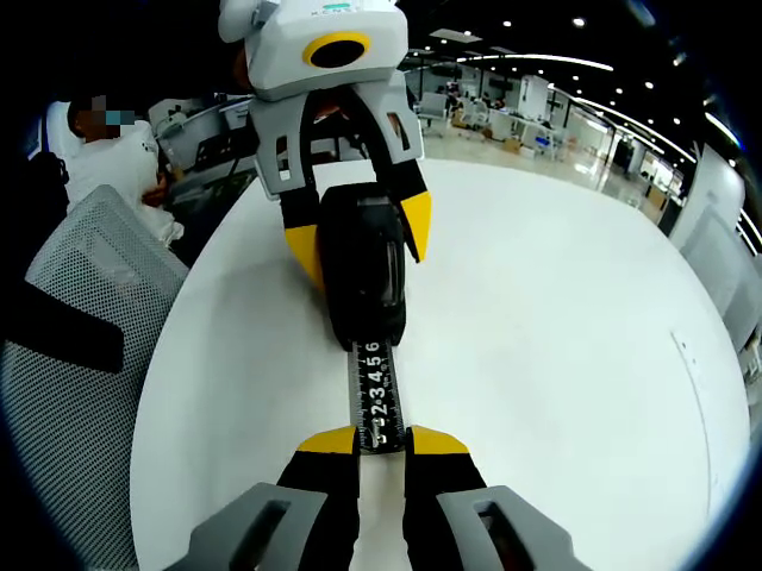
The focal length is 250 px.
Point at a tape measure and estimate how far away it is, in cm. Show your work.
Pixel: (376, 407)
Endpoints: (352, 400), (398, 393)
Apparent size = √((398 - 352)² + (400 - 393)²) = 47 px
Physical size ≈ 2.5 cm
Depth = focal length · physical size / apparent size = 250 · 2.5 / 47 = 13.3 cm
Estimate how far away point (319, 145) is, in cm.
90.7
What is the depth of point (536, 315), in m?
0.174
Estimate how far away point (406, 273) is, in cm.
20.4
